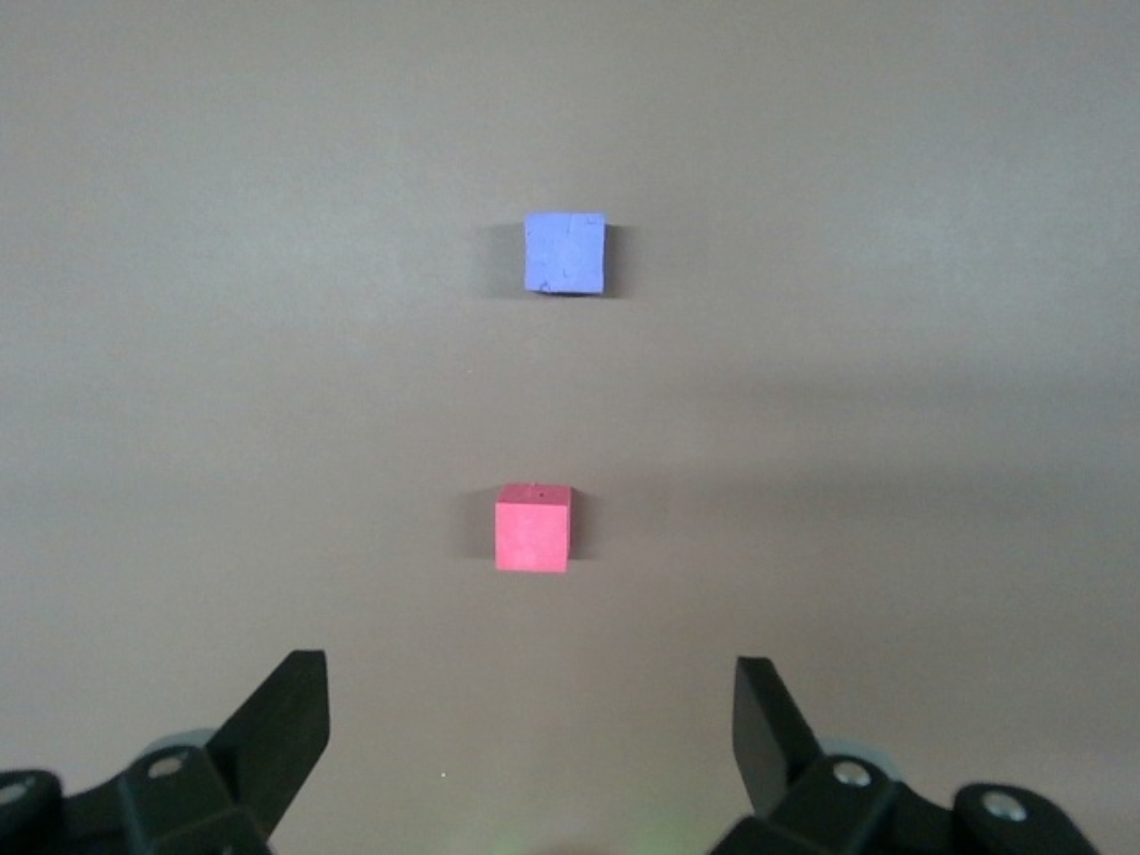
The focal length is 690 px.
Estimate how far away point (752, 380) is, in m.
0.600
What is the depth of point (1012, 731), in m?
0.654
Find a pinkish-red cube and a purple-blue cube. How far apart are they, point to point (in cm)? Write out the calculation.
Pinkish-red cube: at (531, 512), depth ~ 56.7 cm
Purple-blue cube: at (563, 241), depth ~ 52.5 cm
Gap across the image ~ 21.2 cm
Depth gap = 56.7 - 52.5 = 4.2 cm
Total distance = sqrt(gap across the image**2 + depth gap**2) = sqrt(21.2**2 + 4.2**2) = 21.6 cm
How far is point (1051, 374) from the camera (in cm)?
59.2
